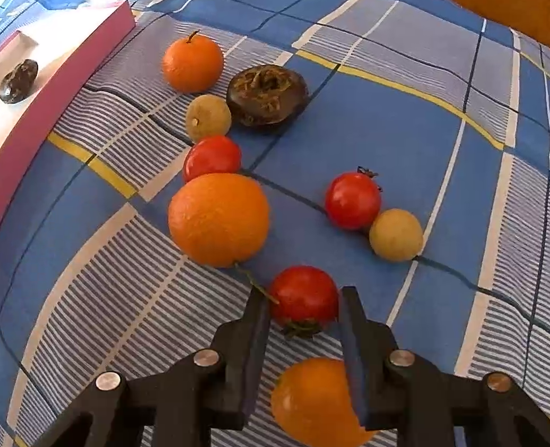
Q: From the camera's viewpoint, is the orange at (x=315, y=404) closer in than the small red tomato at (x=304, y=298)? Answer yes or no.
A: yes
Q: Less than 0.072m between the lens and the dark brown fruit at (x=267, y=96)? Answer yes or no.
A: no
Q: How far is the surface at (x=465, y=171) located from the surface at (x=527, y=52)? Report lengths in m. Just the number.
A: 0.219
